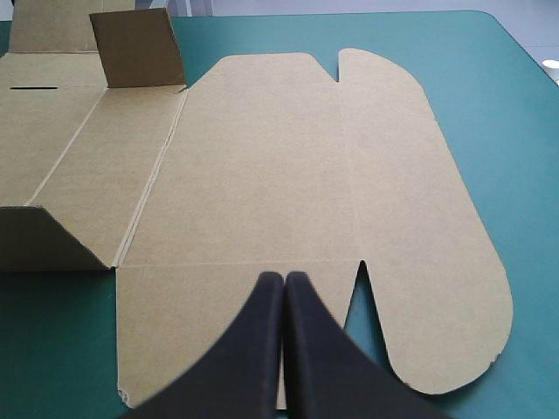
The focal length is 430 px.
**Question:** So is the point at column 42, row 346 further from the camera than 500 millimetres, would you say?
**Answer:** no

**Question:** How far does the point at column 78, row 143 lie from the point of view of this shot? Tell me briefly.
**Answer:** I'd say 441 millimetres.

**Question:** Between the point at column 556, row 275 and the point at column 429, row 195, which is nearer the lens? Tell me briefly.
**Answer:** The point at column 556, row 275 is the nearer one.

**Question:** So how far is the point at column 42, row 346 from the point at column 145, row 150? Tell me briefly.
**Answer:** 209 millimetres or so.

**Question:** Can you tell if the point at column 87, row 322 is more than 400 millimetres away from the camera?
**Answer:** no

